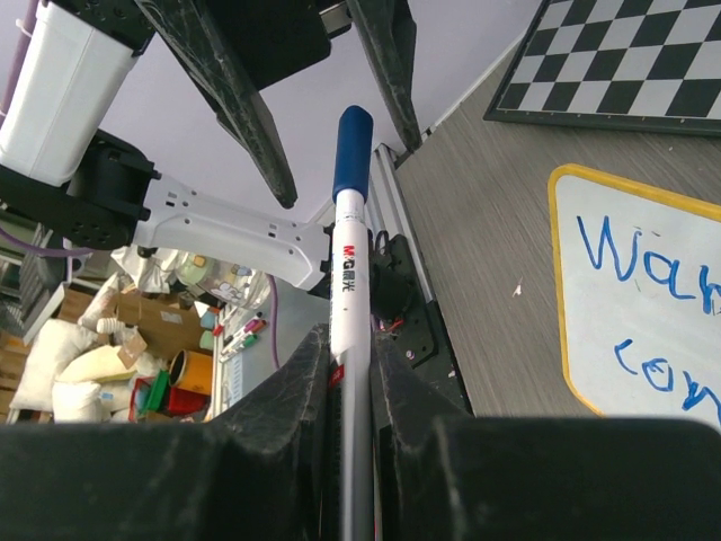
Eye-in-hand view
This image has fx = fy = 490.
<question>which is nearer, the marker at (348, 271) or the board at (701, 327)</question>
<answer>the marker</answer>
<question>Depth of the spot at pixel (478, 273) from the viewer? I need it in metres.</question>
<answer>approx. 0.565 metres</answer>
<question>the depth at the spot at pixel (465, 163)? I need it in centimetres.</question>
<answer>approx. 64.9 centimetres</answer>
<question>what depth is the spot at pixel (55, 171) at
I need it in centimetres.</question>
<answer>approx. 39.1 centimetres</answer>
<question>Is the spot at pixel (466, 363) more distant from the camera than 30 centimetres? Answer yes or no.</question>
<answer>yes</answer>
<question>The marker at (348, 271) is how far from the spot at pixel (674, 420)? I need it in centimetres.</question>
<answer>approx. 9.7 centimetres</answer>
